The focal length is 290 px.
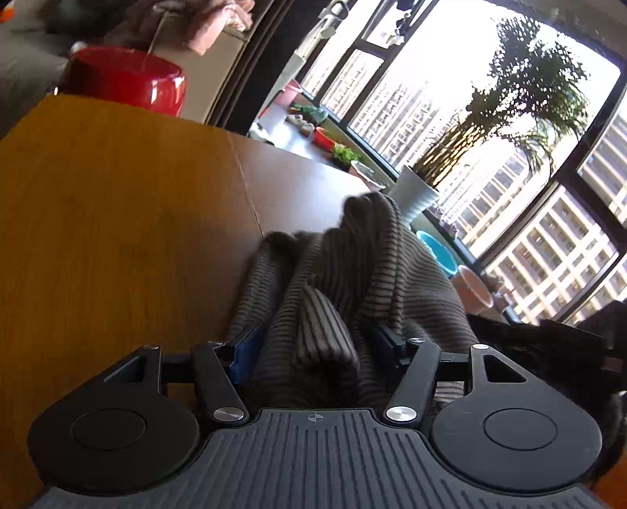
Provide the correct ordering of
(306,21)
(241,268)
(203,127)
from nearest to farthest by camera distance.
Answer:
(241,268)
(203,127)
(306,21)

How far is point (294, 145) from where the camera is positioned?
226.6 cm

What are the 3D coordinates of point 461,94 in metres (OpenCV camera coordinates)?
(1.231, -1.378, 1.954)

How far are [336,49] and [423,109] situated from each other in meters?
1.709

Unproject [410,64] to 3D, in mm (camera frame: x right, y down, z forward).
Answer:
(923, -1890, 2280)

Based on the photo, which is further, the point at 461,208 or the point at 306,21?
the point at 461,208

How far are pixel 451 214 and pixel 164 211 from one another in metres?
2.231

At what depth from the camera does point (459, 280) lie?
146.4 centimetres

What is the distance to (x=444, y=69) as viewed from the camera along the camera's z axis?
2.030 m

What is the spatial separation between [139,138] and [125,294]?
19.9 centimetres

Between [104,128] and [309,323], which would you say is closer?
[309,323]

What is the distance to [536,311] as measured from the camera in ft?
5.298

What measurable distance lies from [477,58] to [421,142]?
38.89 inches

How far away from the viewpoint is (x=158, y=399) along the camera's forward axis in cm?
6.1

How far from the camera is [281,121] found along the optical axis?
2.612m

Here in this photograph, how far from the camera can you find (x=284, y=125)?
254.9 cm

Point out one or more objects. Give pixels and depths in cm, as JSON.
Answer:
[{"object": "wooden tabletop", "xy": [118, 219], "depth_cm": 17.5}]

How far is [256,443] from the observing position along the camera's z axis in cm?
5.2
